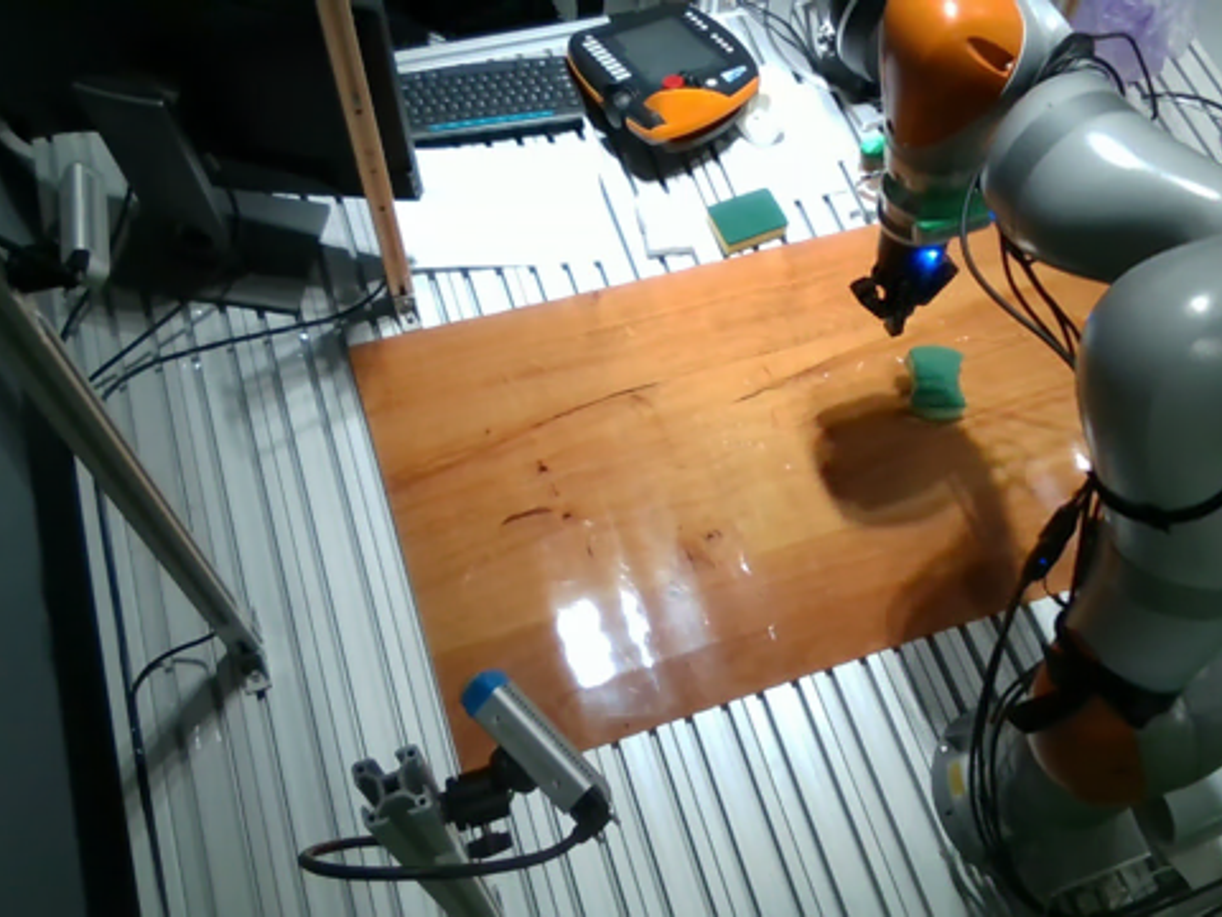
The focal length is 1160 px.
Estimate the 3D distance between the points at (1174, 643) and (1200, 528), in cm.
11.3
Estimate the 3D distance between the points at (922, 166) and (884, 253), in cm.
14.6
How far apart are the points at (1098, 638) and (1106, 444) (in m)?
0.198
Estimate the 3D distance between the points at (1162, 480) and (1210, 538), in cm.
7.1
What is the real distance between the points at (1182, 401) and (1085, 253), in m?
0.180
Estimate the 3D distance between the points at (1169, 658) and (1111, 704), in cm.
6.2
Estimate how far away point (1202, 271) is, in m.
0.750
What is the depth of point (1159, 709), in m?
0.909
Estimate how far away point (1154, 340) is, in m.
0.737
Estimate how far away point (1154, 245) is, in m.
0.851
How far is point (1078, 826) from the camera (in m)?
0.988
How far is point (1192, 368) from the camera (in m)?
0.731
